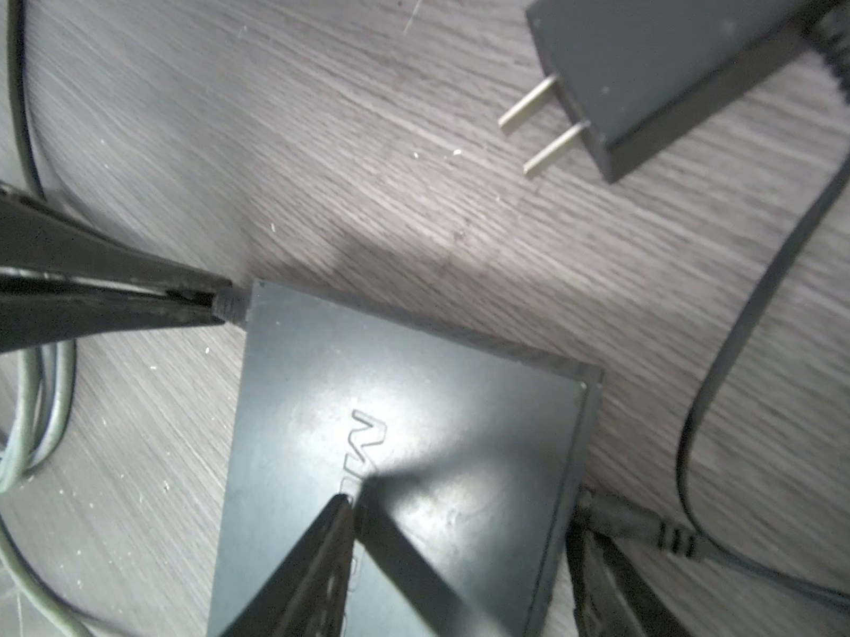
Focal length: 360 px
> Q: how far are the fingertips from the plug at pixel (x=645, y=65)?
1. 0.057 metres 2. 0.105 metres
2.
